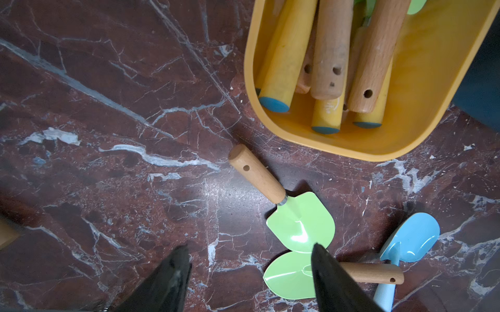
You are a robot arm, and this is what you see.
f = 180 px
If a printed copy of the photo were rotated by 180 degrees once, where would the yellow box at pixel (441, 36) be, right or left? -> Left.
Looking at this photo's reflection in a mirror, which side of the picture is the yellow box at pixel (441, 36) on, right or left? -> Left.
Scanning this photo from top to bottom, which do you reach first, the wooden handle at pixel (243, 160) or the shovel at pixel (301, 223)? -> The wooden handle.
